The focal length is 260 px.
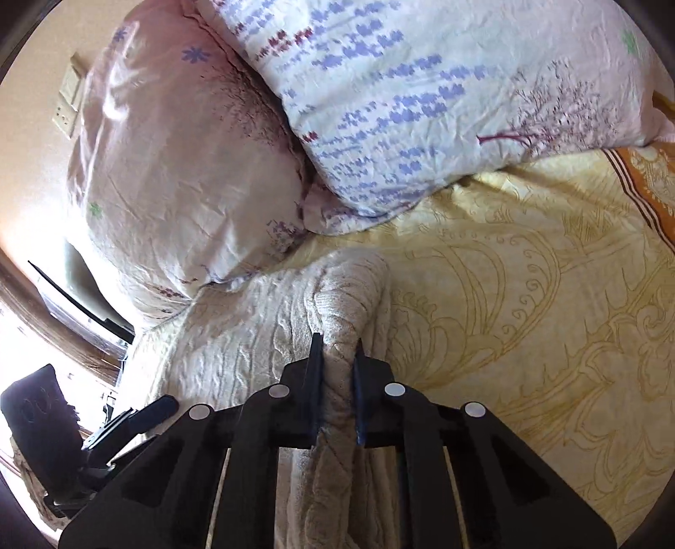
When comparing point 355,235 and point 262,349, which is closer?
point 262,349

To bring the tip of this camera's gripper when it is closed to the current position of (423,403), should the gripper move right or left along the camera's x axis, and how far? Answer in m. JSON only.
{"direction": "right", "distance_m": 0.026}

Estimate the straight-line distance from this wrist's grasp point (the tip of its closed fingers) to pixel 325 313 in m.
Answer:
0.02

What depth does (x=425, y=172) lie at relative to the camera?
18.1 centimetres

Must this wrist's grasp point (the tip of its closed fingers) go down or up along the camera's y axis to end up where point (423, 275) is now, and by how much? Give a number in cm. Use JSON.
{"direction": "up", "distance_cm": 3.5}

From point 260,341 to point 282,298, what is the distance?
0.04 meters

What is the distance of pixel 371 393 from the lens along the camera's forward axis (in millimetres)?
82

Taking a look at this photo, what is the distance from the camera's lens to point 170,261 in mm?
259

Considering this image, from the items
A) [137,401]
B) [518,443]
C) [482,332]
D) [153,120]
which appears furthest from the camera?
[137,401]

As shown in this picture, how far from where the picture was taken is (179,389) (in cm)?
18.2

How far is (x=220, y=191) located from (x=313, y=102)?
117 mm

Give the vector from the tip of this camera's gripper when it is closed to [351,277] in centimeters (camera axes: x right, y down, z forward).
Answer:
(0.7, -3.5, 1.5)

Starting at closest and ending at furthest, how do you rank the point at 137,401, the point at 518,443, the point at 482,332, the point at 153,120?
the point at 518,443 → the point at 482,332 → the point at 153,120 → the point at 137,401

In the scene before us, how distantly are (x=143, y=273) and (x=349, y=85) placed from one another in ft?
1.03

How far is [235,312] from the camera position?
0.22 m

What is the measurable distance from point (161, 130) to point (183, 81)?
0.05 m

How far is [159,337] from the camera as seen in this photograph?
1.347 ft

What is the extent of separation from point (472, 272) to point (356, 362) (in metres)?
0.10

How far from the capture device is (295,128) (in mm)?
195

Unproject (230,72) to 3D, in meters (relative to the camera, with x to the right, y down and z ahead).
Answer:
(-0.098, -0.188, 0.173)

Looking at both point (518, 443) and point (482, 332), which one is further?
point (482, 332)

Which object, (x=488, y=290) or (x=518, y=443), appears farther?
(x=488, y=290)

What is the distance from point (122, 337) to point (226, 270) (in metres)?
0.83

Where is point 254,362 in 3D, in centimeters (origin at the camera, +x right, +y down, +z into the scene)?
(-5.2, 5.6, 15.3)

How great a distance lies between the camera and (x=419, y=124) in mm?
152

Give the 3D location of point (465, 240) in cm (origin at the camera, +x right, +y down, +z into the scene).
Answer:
(9.3, -2.4, 17.1)

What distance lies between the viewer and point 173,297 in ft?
1.08
